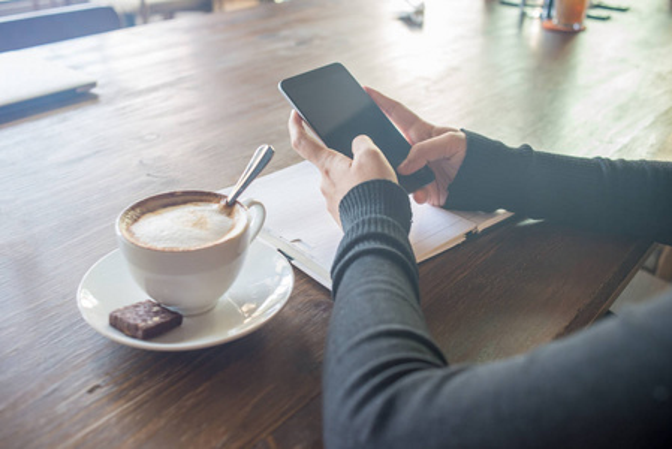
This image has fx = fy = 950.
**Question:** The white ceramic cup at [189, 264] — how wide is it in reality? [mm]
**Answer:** Approximately 88 mm.

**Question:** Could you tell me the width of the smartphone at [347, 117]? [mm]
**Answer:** Approximately 58 mm.

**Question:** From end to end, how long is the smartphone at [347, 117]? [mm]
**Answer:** Approximately 151 mm.

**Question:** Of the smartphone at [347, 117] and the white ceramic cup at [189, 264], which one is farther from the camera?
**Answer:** The smartphone.

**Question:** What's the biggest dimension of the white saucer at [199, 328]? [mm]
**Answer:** Approximately 150 mm.

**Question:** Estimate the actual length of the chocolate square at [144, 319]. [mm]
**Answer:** Approximately 48 mm.

